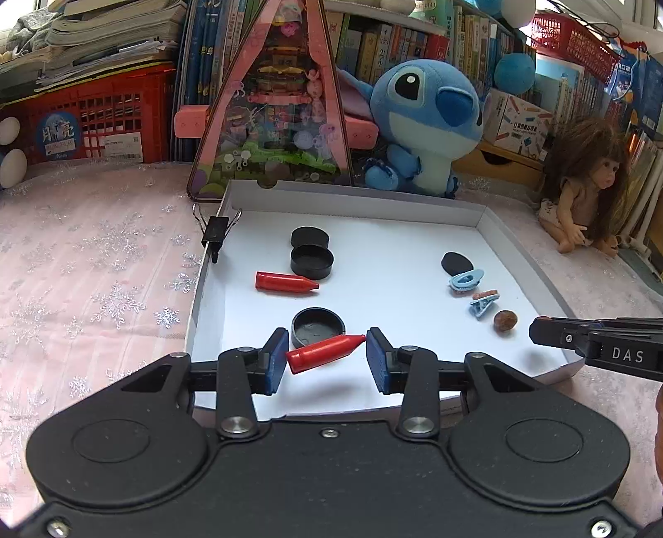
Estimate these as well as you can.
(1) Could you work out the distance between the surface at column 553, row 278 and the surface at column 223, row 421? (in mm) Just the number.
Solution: 399
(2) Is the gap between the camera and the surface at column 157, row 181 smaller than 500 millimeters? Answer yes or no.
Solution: Yes.
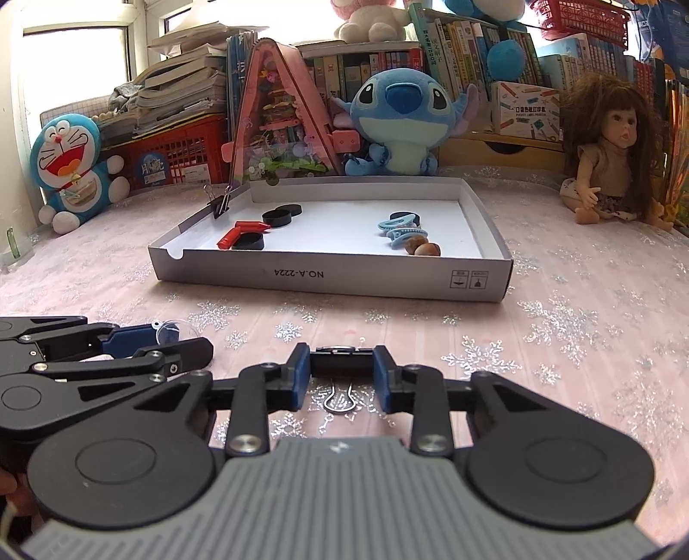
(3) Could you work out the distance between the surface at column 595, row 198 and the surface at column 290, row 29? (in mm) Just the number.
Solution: 695
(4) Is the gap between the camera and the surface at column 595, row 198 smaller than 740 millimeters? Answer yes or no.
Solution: Yes.
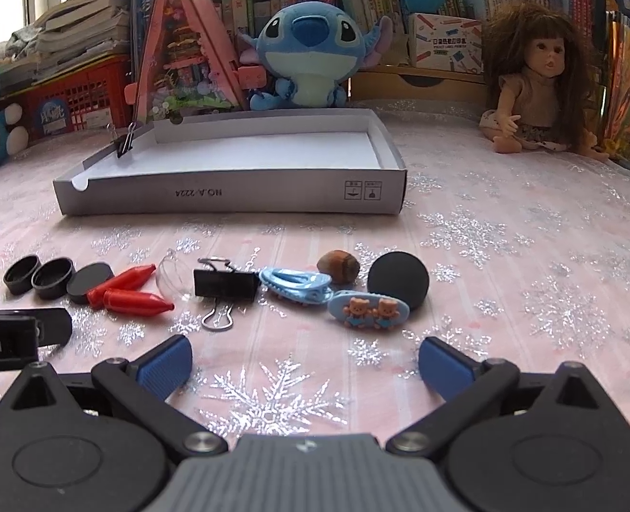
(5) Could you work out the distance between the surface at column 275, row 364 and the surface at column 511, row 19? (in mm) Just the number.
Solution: 519
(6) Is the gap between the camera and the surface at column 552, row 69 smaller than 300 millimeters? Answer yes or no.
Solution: No.
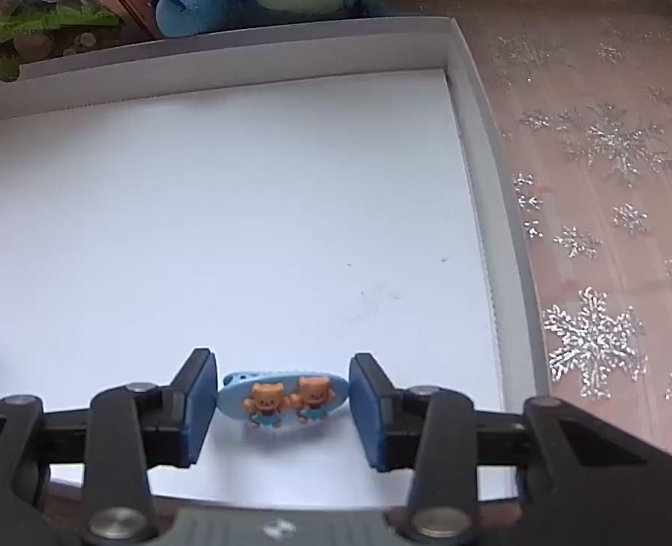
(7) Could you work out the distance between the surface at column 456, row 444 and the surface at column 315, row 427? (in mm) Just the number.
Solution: 99
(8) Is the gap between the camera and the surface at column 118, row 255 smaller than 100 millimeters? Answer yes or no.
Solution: No.
